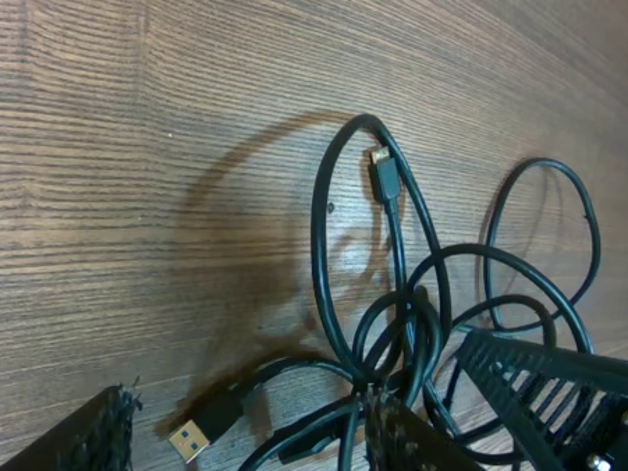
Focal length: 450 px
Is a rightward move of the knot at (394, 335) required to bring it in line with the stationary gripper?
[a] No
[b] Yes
[a]
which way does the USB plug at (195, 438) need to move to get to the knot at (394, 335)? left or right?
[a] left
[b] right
[b]
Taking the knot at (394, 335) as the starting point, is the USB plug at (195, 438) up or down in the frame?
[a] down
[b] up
[a]
